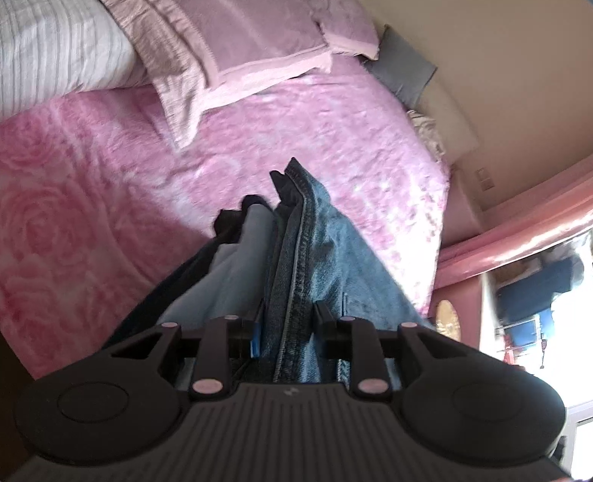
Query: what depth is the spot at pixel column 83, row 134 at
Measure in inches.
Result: From where the picture was taken, the spot at pixel column 83, row 134 is about 11.5 inches away.
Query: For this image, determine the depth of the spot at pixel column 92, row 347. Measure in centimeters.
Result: The distance between the lens and the spot at pixel column 92, row 347 is 22.1 centimeters.
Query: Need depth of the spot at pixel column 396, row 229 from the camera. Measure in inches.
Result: The distance from the camera to the spot at pixel column 396, row 229 is 30.1 inches.
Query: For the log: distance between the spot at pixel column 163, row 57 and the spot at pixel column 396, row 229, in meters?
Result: Taking depth into account, the spot at pixel column 163, row 57 and the spot at pixel column 396, row 229 are 0.697 meters apart.
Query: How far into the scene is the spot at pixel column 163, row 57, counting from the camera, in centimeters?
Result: The spot at pixel column 163, row 57 has a depth from the camera of 30.2 centimeters.
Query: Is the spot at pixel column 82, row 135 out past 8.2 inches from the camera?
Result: Yes.
